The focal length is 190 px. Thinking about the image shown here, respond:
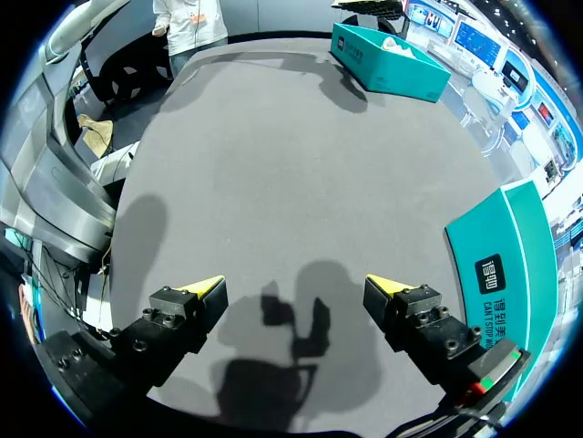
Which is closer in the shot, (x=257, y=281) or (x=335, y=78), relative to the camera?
(x=257, y=281)

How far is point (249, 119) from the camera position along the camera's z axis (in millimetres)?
364

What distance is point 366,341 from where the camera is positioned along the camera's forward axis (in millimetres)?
197

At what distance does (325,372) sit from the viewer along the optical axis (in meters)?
0.179

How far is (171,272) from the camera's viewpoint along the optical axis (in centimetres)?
22.9

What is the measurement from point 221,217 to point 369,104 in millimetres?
426

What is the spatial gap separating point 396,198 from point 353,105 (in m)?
0.257

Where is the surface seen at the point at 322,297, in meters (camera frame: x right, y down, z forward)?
(0.035, 0.110, 0.226)

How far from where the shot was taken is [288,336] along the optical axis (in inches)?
7.96

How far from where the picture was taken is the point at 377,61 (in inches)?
13.97

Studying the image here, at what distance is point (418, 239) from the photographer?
0.850ft

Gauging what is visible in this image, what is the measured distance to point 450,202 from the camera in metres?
0.291

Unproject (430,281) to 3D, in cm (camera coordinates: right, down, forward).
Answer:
(20.8, 11.0, 22.9)

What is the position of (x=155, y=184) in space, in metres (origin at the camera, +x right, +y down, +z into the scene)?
(-0.264, -0.048, 0.293)

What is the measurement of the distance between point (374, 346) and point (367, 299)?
15.9 centimetres

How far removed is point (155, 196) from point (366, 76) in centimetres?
59.1

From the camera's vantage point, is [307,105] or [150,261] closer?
[150,261]

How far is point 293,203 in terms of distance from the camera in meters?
0.282

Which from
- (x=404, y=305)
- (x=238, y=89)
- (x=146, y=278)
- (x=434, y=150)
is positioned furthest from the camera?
(x=238, y=89)

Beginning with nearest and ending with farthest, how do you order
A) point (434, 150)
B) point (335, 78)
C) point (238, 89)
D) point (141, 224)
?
point (141, 224), point (434, 150), point (238, 89), point (335, 78)

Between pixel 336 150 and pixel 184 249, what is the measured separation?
301 millimetres

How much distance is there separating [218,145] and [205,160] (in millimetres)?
39
